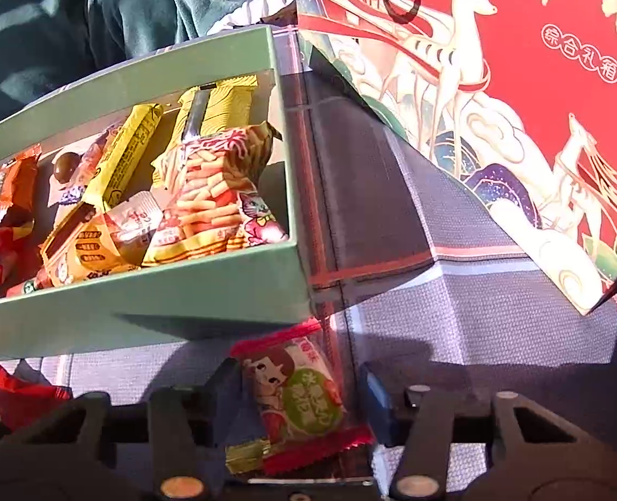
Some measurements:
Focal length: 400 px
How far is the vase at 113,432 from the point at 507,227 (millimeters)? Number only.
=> Not in frame
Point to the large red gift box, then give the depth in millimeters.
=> 552,80, 137 mm
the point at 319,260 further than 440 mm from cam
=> Nope
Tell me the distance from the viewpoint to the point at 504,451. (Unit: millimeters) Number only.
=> 62
